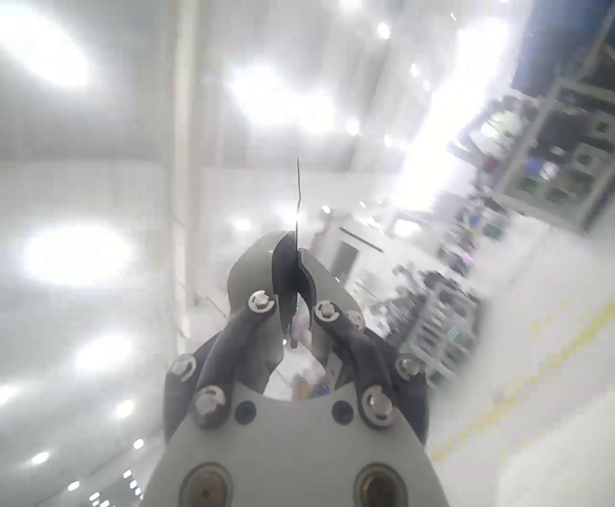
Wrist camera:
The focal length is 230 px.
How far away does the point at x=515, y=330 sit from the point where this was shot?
2343 millimeters
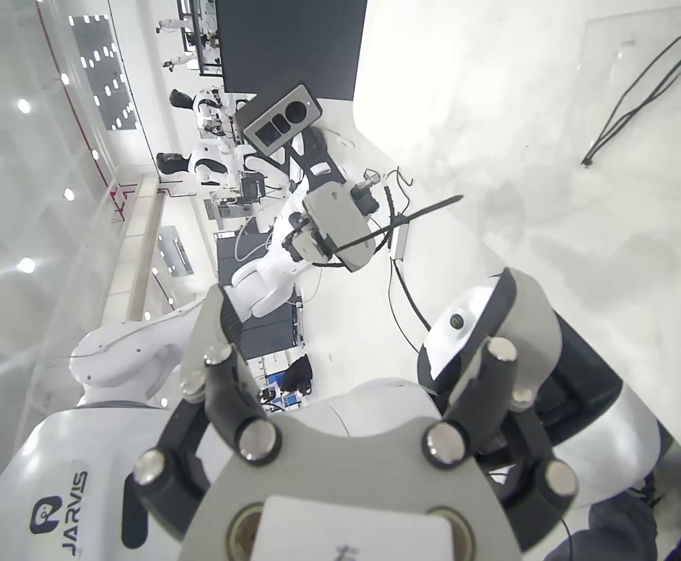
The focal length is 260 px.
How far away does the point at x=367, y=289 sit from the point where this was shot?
2148 millimeters
